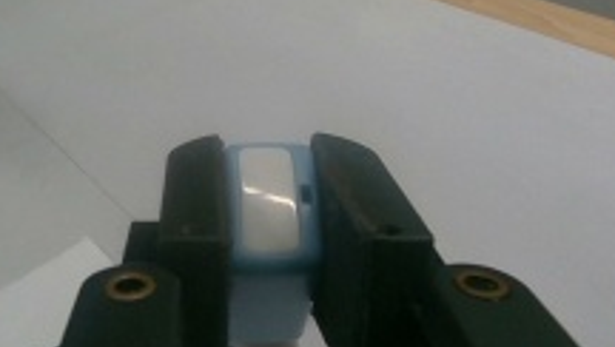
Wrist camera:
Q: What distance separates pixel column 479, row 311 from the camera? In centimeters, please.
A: 7.0 cm.
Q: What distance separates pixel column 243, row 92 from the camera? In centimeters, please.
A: 36.8 cm.
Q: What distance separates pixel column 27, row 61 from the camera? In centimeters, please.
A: 39.3 cm.
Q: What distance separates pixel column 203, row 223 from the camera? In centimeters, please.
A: 7.7 cm.
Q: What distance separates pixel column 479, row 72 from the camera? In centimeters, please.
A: 39.3 cm.
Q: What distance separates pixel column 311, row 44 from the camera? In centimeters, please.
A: 41.9 cm.
